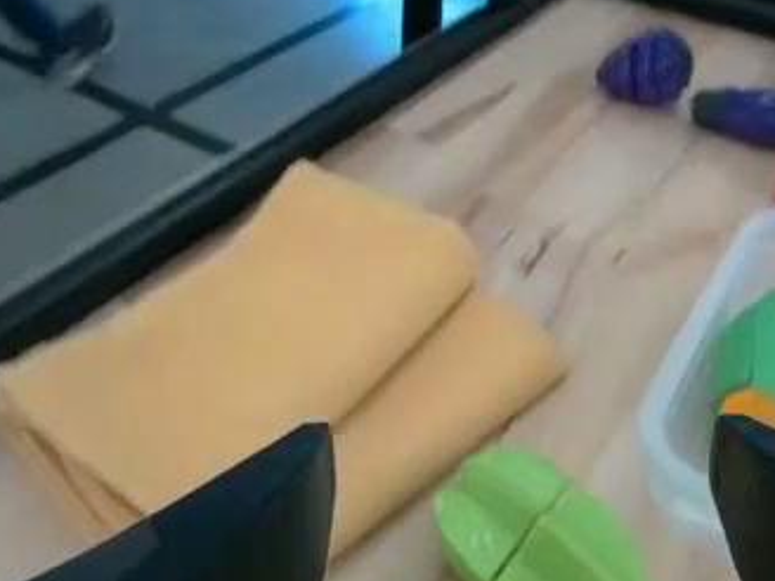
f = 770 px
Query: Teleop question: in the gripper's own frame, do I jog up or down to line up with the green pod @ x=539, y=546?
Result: To aim directly at the green pod @ x=539, y=546, the end effector must shift, in its own frame, down.
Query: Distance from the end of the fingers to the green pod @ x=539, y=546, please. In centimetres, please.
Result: Straight-line range from the fingertips to the green pod @ x=539, y=546: 13.9 cm.
